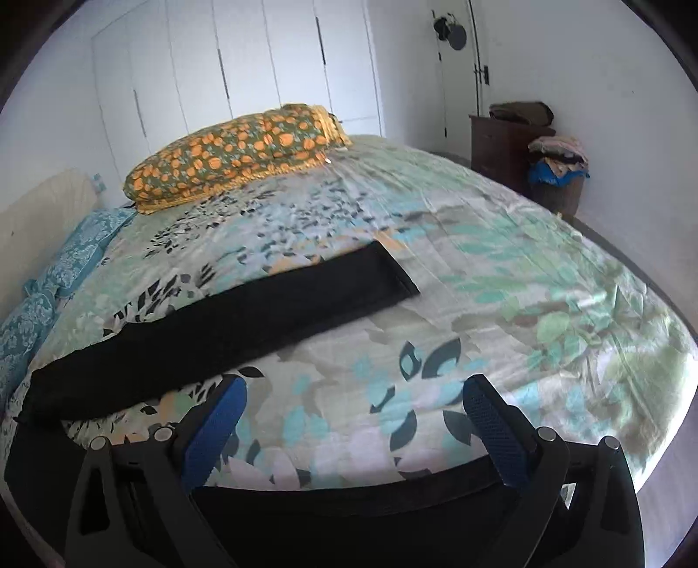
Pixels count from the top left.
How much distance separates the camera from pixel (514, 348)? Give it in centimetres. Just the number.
25.5
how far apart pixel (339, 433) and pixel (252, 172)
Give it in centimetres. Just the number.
103.6
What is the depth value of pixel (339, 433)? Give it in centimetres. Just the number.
22.2
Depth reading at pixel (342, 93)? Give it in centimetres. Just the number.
181.0
